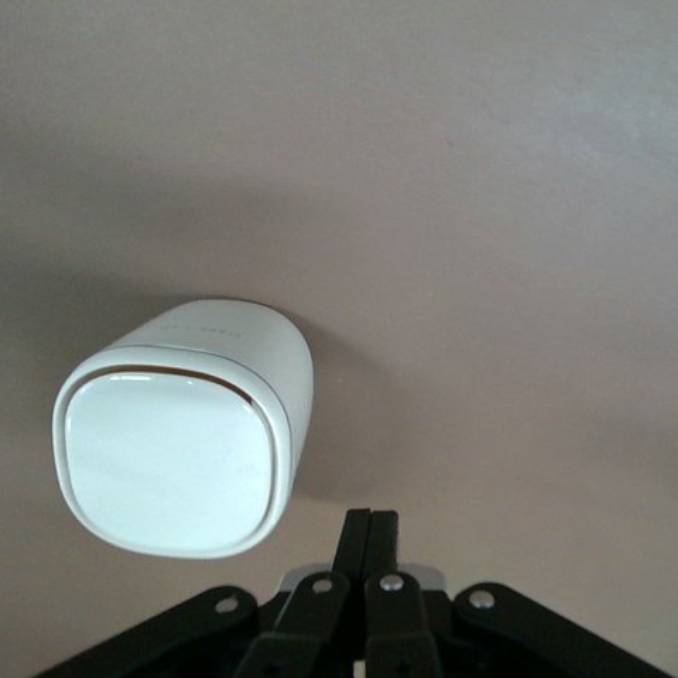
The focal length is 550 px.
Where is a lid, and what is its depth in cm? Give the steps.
Position in the image: (167, 466)
Endpoints: (57, 453), (275, 471)
Apparent size = √((275 - 57)² + (471 - 453)²) = 219 px
Real size ≈ 11.5 cm
Distance from the camera = focal length × real size / apparent size = 550 × 11.5 / 219 = 28.9 cm
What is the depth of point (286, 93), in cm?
35.4
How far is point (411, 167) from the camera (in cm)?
37.1
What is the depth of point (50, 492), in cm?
45.4
